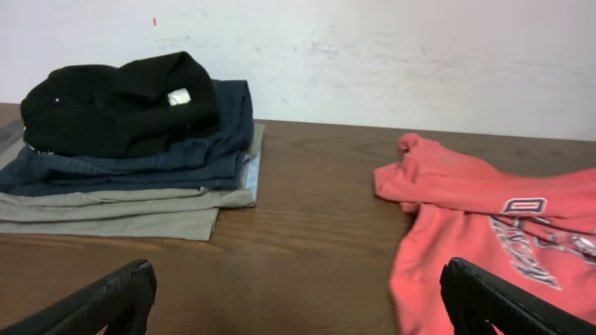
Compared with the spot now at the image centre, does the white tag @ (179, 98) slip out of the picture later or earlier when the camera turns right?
earlier
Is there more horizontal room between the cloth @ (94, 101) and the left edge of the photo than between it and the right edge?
no
